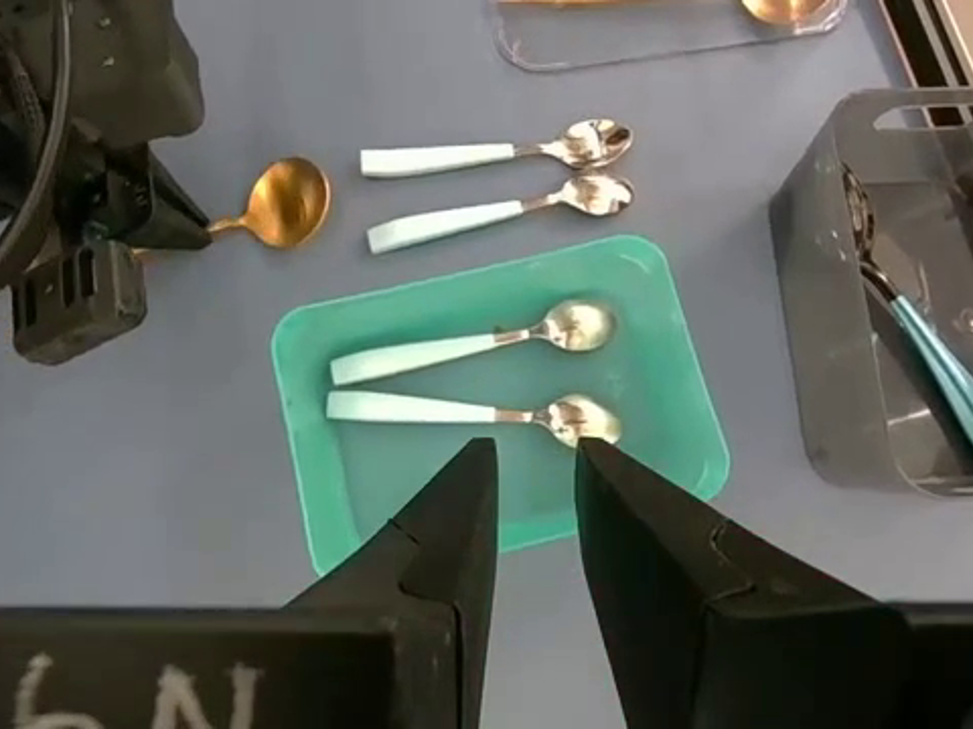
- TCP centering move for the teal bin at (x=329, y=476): 89 millimeters to the left, 115 millimeters down
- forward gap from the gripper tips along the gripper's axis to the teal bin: 192 millimeters
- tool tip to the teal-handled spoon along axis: 232 millimeters
